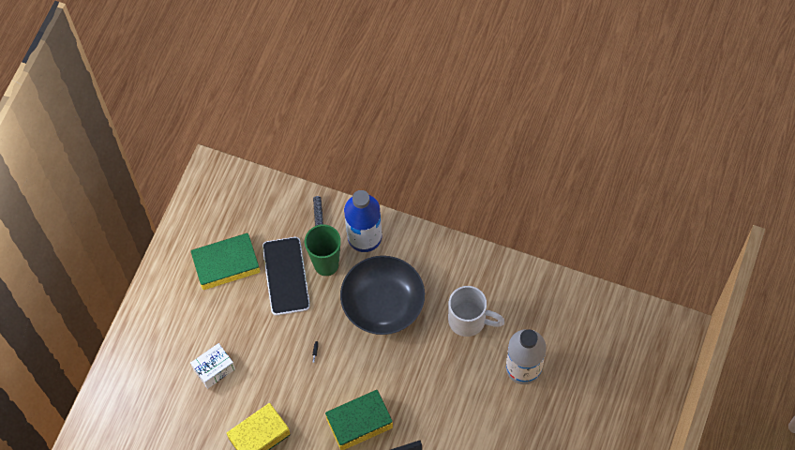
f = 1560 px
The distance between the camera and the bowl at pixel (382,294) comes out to 2.87 meters.
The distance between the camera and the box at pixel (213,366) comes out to 2.78 meters.
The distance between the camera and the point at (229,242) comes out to 2.89 meters.
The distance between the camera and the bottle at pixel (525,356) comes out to 2.69 meters.
